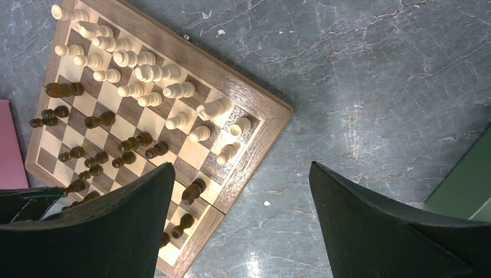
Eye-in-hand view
If the board at 219,83 marks the destination, how far should the dark pawn at 195,189 travel left/right, up/down and forward/back as the camera sees it? Answer in inches. A rough figure will do. Answer: 1 right, then 4 up, then 1 back
Across the image, toward the pink block at 13,172, which way does the board at 219,83 need to go? Left or right? Answer: left
Moving the pink block at 13,172 so it sits at the board at 219,83: farther from the camera, or closer to the camera? Answer: closer
For moving the board at 219,83 to the pink block at 13,172, state the direction in the image: up or down. Answer: down
